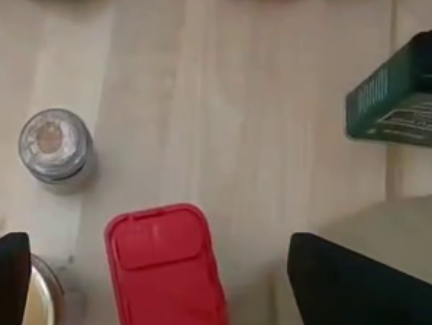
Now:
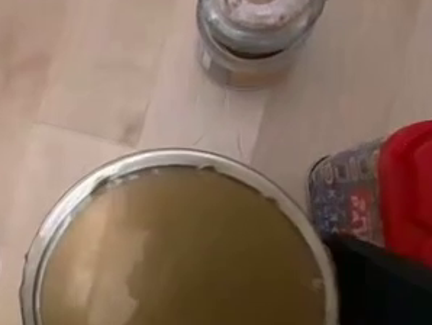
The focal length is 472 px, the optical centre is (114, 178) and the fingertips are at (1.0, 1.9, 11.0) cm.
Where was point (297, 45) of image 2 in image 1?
[90, 168]
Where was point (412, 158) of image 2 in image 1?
[114, 234]
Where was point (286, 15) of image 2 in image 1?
[64, 158]
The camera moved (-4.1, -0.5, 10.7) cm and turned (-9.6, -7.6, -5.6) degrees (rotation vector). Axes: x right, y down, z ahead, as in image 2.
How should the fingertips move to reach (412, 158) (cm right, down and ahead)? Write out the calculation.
Match in image 1: (114, 234)
Lens distortion: small
Without the rotation = (114, 234) rotated by (9.6, 7.6, 5.6) degrees = (175, 158)
Parallax in x = 175 - 412 = -237 px
Pixels from centre = 175 - 114 = 61 px
Depth = (focal length * move right - pixels from centre * move ahead) / parallax = (472 * (-4.1) - 61 * 10.7) / (-237) = (-1935.2 - 652.7) / (-237) = -2587.9 / (-237) = 10.9 cm
Right of the camera = (x - centre x) * depth / focal length = (412 - 114) * 10.9 / 472 = 6.9 cm
Down from the camera = (y - centre y) * depth / focal length = (158 - 178) * 10.9 / 472 = -0.5 cm
From the fingertips = (right, down, depth) - fingertips = (6.9, -0.5, 10.9) - (1.0, 1.9, 11.0) = (5.9, -2.4, -0.1) cm
Would the fingertips close on that exact spot? no
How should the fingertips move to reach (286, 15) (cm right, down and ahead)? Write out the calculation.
Match in image 1: (64, 158)
Lens distortion: small
Without the rotation = (64, 158) rotated by (9.6, 7.6, 5.6) degrees = (133, 76)
Parallax in x = 133 - 286 = -153 px
Pixels from centre = 133 - 114 = 19 px
Depth = (focal length * move right - pixels from centre * move ahead) / parallax = (472 * (-4.1) - 19 * 10.7) / (-153) = (-1935.2 - 203.3) / (-153) = -2138.5 / (-153) = 14.0 cm
Right of the camera = (x - centre x) * depth / focal length = (286 - 114) * 14.0 / 472 = 5.1 cm
Down from the camera = (y - centre y) * depth / focal length = (15 - 178) * 14.0 / 472 = -4.8 cm
From the fingertips = (right, down, depth) - fingertips = (5.1, -4.8, 14.0) - (1.0, 1.9, 11.0) = (4.1, -6.7, 3.0) cm
Would the fingertips close on that exact spot? no
